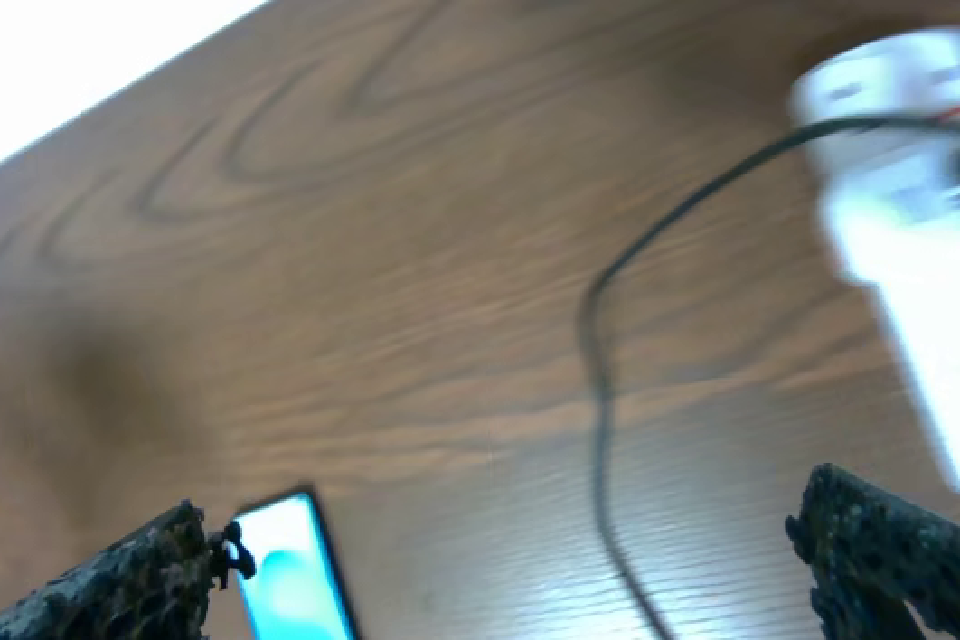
Q1. Tell me how to nudge the arm so it's aiming right at the phone. Give it in centimetres. Return JSON. Use signs: + is right and up.
A1. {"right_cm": -11.8, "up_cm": -25.1}

Q2. How much does the wrist need to advance for the fingertips to be even with the phone in centimetres? Return JSON.
A2. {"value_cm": 19.1}

